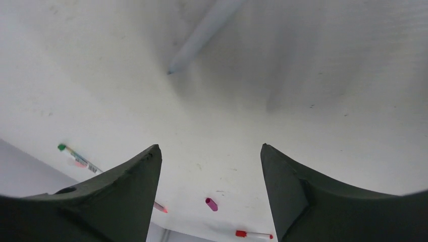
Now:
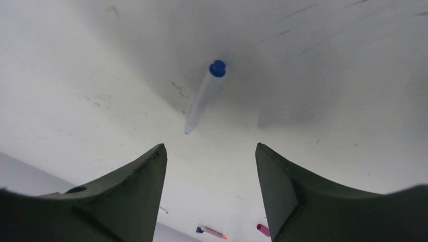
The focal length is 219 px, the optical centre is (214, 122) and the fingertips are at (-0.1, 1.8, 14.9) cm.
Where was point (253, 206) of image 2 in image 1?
[209, 177]
